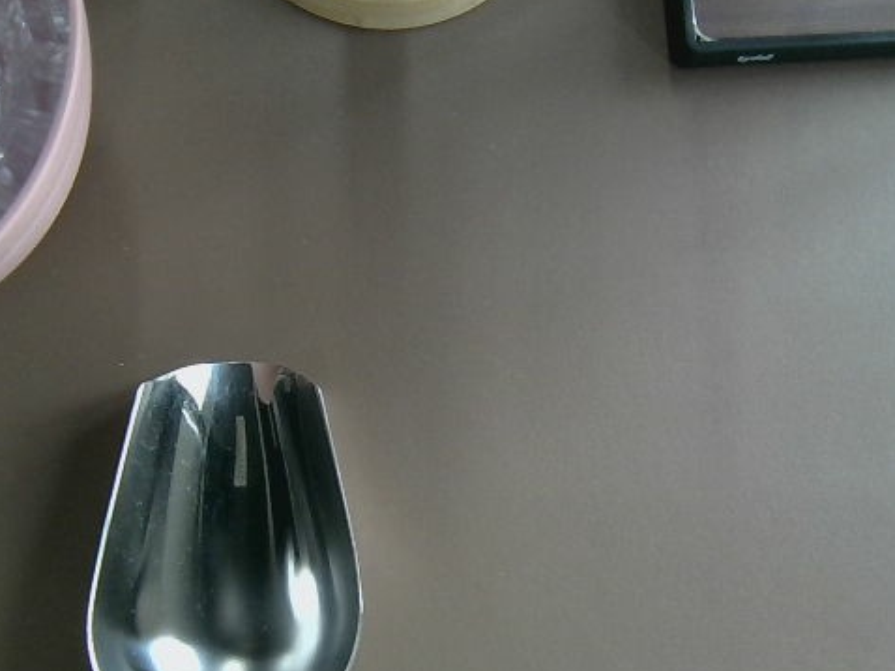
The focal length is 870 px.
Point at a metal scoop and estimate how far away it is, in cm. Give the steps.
Pixel: (223, 574)
Edges: (89, 605), (357, 647)
Span in pixels = √((357 − 89)² + (647 − 605)²) = 271 px
Actual span ≈ 9.9 cm
Distance from the camera = focal length × actual span / span in pixels = 870 × 9.9 / 271 = 31.8 cm
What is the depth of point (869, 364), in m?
0.38
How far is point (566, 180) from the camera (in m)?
0.37
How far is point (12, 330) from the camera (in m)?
0.35
